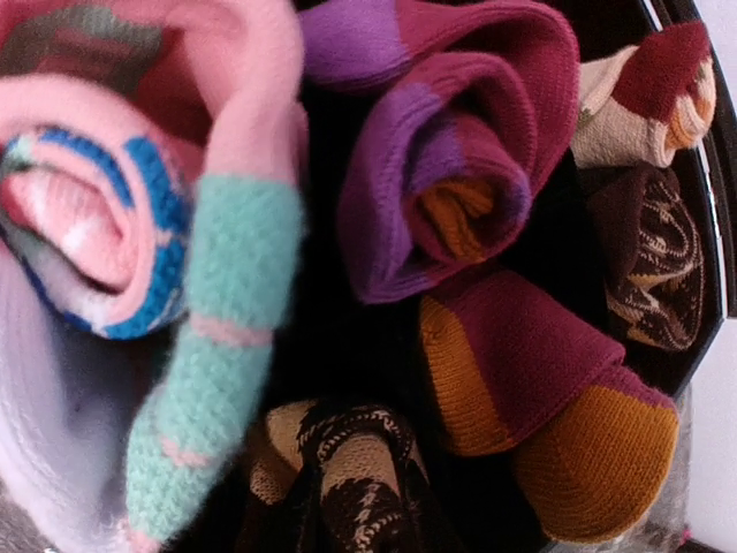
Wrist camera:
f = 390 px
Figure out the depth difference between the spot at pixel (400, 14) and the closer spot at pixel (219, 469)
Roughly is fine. Around 0.05 m.
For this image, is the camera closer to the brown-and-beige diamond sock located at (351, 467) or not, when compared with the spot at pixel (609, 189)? Yep.
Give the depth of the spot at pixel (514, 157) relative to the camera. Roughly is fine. Around 0.07 m.
